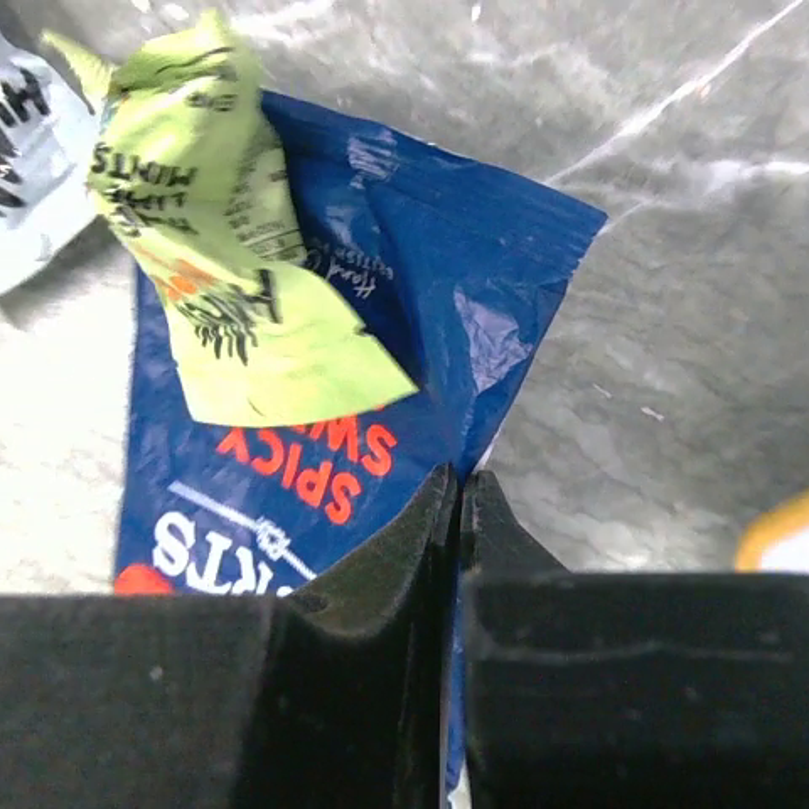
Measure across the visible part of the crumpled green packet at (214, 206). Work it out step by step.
Actual size ≈ 9.1 cm
Edge pixels: (142, 48), (313, 421)
Size in pixels = √((313 - 142)² + (421 - 48)²) = 410 px
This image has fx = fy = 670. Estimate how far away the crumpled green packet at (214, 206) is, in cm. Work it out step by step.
Depth = focal length · actual size / size in pixels = 670 · 9.1 / 410 = 14.9 cm
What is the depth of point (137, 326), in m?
0.204
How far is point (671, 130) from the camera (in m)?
0.190
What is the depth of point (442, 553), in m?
0.093
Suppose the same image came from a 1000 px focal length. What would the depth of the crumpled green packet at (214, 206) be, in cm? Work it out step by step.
Depth = focal length · actual size / size in pixels = 1000 · 9.1 / 410 = 22.2 cm
